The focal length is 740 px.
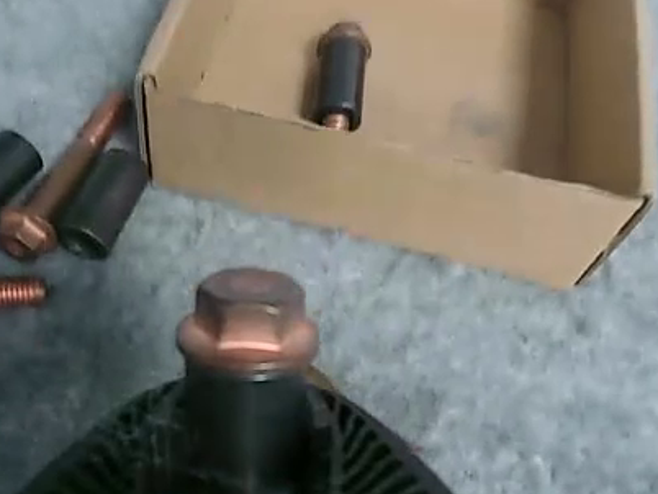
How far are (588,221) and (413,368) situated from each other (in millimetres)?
68

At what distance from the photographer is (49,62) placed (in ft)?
0.899

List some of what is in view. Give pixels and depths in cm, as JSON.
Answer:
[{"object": "held sleeve", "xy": [239, 463], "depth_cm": 10.4}, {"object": "loose bolt", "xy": [46, 185], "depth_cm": 23.3}, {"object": "held bolt", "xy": [246, 323], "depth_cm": 9.9}]

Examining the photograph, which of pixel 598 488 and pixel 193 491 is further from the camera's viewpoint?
pixel 598 488

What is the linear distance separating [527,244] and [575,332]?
0.036 meters

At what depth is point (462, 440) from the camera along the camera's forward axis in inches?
8.62

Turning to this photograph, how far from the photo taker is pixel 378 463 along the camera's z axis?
0.102m

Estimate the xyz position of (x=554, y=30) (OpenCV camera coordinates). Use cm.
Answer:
(9.8, -9.5, 33.2)

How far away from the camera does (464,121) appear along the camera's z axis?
0.954 feet

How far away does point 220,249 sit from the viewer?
0.242m

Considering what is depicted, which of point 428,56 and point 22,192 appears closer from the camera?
point 22,192

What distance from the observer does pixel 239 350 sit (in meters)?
0.098

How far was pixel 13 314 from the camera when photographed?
21.6 centimetres

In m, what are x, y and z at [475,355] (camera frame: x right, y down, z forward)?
(0.046, 0.034, 0.236)

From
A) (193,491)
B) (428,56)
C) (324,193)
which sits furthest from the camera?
(428,56)

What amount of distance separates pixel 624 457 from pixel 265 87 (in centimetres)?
17.7

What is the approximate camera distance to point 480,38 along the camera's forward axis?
0.321 meters
